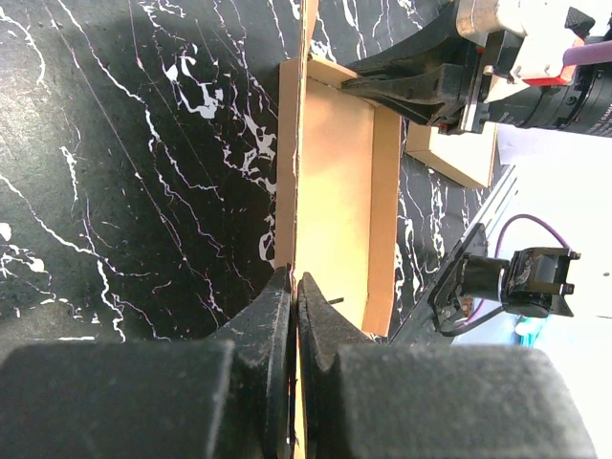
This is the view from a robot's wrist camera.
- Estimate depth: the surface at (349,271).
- 14.2 inches.
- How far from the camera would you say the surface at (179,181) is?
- 9.2 inches.
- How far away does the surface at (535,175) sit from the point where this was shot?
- 27.8 inches.
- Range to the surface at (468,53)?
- 8.7 inches.
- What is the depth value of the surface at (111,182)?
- 8.1 inches.
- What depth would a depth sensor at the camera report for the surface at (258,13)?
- 10.5 inches.
